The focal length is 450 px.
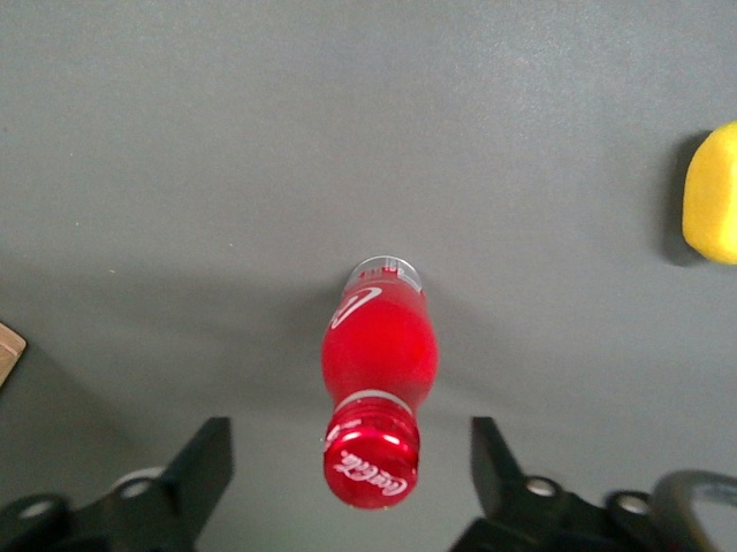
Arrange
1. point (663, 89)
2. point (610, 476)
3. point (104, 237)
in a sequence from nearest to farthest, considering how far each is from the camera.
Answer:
point (663, 89) → point (104, 237) → point (610, 476)

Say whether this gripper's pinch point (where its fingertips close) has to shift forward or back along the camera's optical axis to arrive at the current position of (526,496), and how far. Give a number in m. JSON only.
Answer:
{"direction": "back", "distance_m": 0.061}

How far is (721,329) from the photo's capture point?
30.0cm

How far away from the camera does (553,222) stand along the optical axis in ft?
0.944

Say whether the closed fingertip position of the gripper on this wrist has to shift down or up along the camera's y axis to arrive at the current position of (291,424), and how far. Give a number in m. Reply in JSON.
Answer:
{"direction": "down", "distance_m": 0.056}

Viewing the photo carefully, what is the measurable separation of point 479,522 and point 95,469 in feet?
1.197

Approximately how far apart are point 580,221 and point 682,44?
117 millimetres

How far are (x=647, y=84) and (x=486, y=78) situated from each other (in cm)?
9.8

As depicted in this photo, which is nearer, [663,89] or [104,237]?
[663,89]

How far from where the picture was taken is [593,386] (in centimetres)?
31.1

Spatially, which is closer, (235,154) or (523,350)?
(235,154)

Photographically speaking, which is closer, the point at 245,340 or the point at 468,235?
the point at 468,235

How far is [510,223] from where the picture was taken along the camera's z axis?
0.289 meters

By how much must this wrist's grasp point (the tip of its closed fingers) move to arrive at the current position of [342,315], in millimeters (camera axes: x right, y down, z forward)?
(-4, -36, 38)

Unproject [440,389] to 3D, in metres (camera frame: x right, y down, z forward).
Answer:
(0.047, 0.080, 0.316)

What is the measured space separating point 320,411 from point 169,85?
24.0 cm

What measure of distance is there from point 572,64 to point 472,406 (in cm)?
23.3

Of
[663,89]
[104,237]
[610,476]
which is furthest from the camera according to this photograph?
[610,476]

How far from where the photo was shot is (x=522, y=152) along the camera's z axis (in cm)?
27.9

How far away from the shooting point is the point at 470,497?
33.4 cm

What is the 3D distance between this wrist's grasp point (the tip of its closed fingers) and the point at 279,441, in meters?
0.197

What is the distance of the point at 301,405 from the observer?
322 mm

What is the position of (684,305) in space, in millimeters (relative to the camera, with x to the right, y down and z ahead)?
(210, 20, 297)

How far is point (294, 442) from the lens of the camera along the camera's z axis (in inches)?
12.93

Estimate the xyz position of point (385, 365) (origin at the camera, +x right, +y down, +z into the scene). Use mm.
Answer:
(4, 32, 158)

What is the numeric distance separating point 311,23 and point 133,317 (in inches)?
9.06

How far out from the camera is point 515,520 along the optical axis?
84 mm
